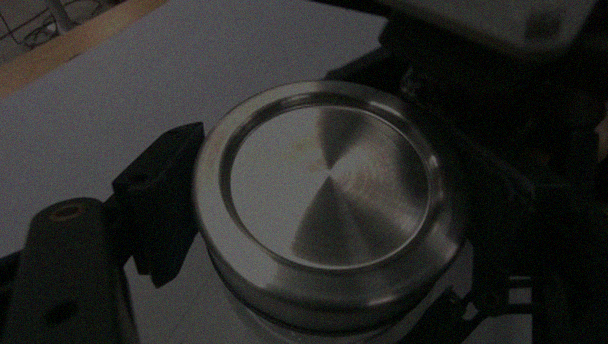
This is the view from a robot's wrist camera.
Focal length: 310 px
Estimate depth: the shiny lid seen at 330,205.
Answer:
Around 3.2 in.
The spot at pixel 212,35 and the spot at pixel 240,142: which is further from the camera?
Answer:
The spot at pixel 212,35.
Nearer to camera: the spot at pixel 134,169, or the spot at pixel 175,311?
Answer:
The spot at pixel 134,169.
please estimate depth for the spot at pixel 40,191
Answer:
Around 9.8 in.
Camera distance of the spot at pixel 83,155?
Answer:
Around 10.7 in.
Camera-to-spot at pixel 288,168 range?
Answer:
Around 3.4 in.
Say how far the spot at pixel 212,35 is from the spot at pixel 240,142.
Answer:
Around 14.8 in.
